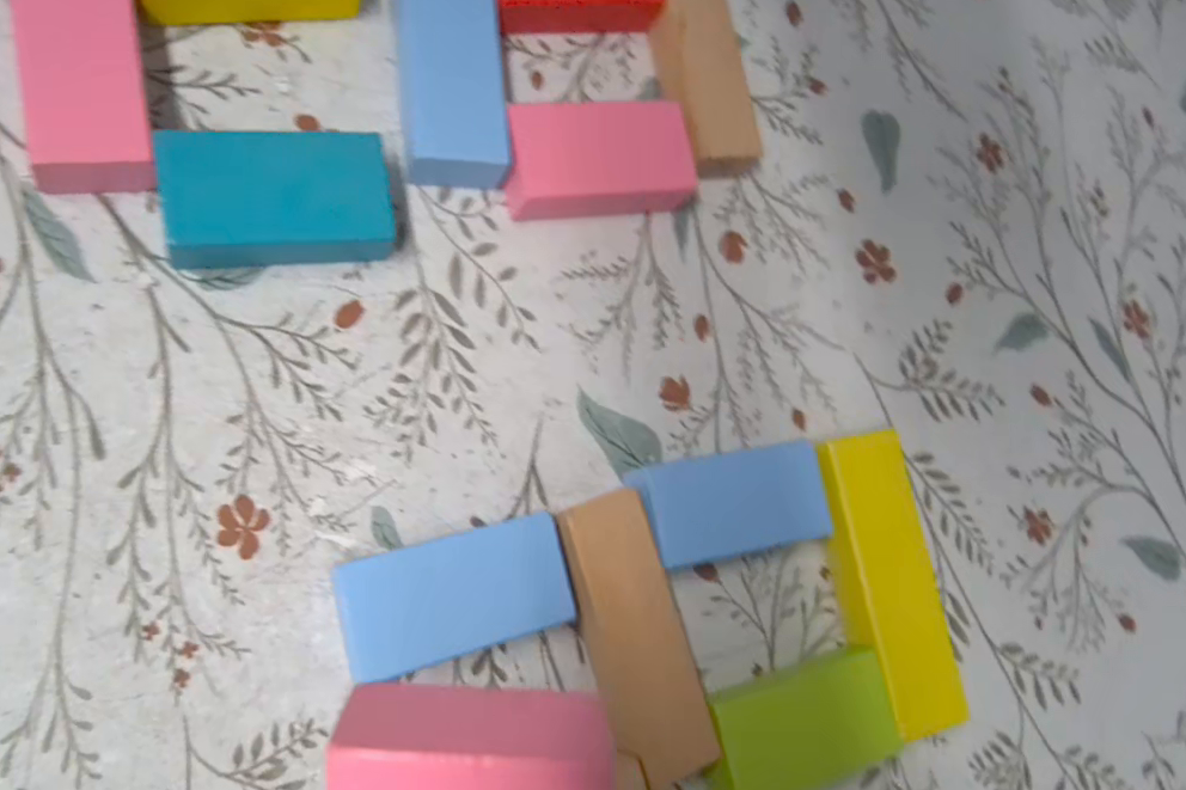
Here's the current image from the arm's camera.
Horizontal move in the image needed to bring the green block at (802, 723) to the pink block at (468, 777): left.
Horizontal move in the image needed to bring the blue block at (444, 598) to the tan block at (627, 613): right.
The way the green block at (802, 723) must go, vertically in the frame, to land at the blue block at (444, 598) is up.
Pushing the tan block at (627, 613) to the pink block at (468, 777) moves it, in depth from the camera, closer
